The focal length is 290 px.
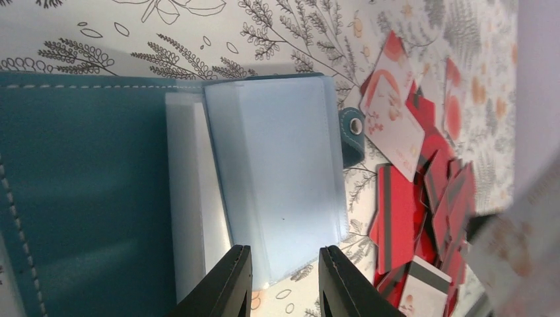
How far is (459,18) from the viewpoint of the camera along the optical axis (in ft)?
1.162

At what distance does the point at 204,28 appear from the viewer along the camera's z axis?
0.125 metres

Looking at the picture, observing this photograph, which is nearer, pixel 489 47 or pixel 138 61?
pixel 138 61

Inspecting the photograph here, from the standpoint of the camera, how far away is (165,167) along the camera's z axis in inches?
4.38

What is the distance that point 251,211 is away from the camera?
13.0cm

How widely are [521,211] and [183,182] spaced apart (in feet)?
0.429

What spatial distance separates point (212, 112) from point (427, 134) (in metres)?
0.235

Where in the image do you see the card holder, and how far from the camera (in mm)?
[86,185], 91 mm

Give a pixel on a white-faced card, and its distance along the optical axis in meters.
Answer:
[392,121], 0.235 meters

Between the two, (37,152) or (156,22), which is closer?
(37,152)

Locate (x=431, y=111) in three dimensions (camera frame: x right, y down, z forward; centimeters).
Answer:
(15.5, -4.8, 29.2)

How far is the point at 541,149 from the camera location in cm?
60.9

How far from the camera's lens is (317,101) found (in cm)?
15.6

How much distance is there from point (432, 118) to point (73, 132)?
0.303 meters

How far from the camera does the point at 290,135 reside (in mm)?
143

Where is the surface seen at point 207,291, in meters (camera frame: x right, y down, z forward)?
(-0.017, 0.030, 0.064)

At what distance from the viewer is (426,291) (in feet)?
0.894

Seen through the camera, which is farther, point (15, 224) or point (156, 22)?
point (156, 22)

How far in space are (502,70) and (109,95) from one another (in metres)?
0.640
